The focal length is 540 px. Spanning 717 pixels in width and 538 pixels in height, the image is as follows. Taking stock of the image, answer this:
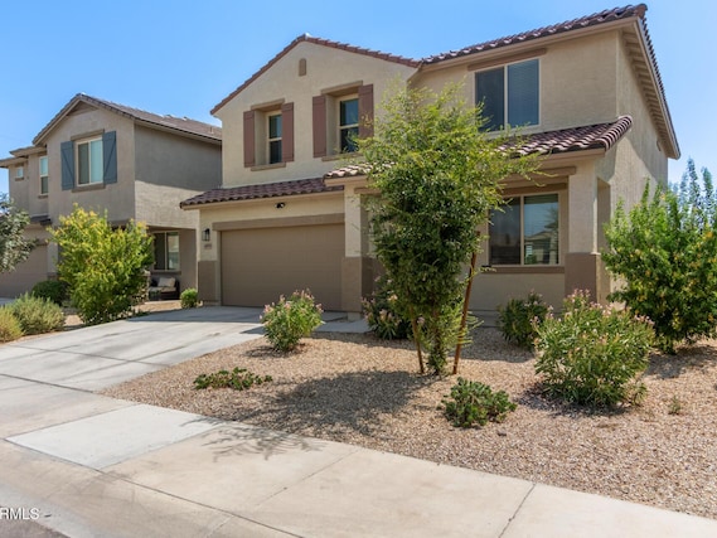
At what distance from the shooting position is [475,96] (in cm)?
1296

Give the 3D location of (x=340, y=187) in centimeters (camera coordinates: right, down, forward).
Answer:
(-44, -203, 1348)

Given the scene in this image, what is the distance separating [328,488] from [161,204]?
16.8 m

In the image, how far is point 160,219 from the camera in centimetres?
1908

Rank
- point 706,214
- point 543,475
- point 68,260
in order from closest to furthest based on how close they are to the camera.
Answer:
point 543,475, point 706,214, point 68,260

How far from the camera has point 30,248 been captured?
17.4 meters

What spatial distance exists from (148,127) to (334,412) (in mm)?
15672

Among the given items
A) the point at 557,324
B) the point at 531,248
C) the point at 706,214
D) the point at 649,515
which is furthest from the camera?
the point at 531,248

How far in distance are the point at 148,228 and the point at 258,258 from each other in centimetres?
655

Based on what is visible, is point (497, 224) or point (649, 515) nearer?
point (649, 515)

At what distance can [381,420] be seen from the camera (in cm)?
593

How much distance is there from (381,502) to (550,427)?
7.22 ft

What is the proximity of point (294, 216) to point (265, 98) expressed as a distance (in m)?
3.93

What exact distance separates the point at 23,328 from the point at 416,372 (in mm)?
10072

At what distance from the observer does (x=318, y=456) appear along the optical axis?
5.02 metres

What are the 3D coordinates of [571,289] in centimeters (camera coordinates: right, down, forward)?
(386, 37, 989)

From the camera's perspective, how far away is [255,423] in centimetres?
604

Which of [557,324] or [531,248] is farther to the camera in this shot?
[531,248]

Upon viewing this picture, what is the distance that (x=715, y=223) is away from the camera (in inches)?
326

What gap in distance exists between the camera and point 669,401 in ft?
19.9

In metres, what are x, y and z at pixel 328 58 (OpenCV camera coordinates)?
(-0.84, -5.83, 15.04)

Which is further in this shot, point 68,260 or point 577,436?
point 68,260

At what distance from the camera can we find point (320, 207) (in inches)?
571
